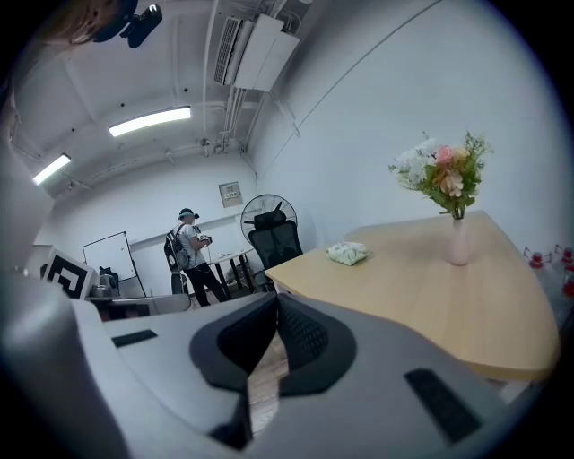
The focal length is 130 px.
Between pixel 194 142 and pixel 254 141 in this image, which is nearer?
pixel 194 142

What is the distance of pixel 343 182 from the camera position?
1.238 meters

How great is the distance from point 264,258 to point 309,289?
915 millimetres

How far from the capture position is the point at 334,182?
1.336 m

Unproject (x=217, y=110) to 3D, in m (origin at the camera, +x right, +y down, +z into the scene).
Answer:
(-1.137, -2.120, 1.819)

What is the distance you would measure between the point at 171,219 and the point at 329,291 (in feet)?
10.133

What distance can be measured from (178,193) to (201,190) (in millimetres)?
485

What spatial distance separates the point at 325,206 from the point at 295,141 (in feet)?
3.250

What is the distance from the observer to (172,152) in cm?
201.9

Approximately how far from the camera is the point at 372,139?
853 mm

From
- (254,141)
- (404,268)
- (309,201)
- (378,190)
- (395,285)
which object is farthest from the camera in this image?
(254,141)

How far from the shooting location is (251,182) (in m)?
3.090

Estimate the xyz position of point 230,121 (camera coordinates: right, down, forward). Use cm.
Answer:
(-93.5, -197.4, 200.1)

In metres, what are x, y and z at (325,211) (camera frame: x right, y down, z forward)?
(0.528, -0.220, 1.579)

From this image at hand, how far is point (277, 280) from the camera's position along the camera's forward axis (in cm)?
61.4

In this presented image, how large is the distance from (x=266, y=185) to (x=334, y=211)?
1.738m

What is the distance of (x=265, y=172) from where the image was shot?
2655 millimetres

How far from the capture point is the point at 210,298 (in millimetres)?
2274

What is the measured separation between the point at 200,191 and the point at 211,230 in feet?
2.905

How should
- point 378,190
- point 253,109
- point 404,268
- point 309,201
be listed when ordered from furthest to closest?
point 253,109 > point 309,201 > point 378,190 > point 404,268

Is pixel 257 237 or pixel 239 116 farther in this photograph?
pixel 239 116

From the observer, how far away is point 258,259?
9.832 ft

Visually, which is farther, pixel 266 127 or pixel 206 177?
pixel 206 177
